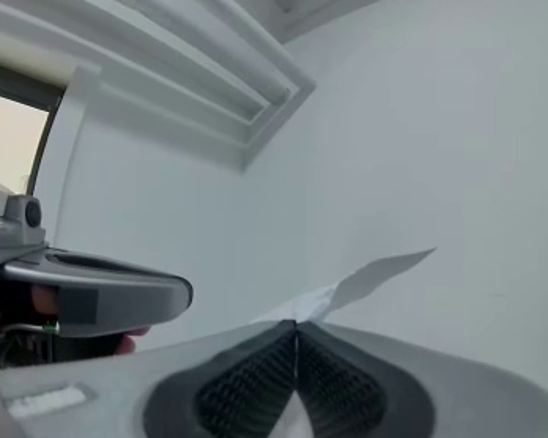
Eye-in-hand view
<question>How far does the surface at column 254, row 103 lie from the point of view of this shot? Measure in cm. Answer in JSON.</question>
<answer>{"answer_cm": 151.7}</answer>
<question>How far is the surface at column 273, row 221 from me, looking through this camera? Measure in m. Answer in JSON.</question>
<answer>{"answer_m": 1.316}</answer>
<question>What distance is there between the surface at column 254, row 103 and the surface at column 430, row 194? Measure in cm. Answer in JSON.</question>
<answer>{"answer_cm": 124.7}</answer>
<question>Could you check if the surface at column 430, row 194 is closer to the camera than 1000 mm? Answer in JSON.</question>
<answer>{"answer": true}</answer>
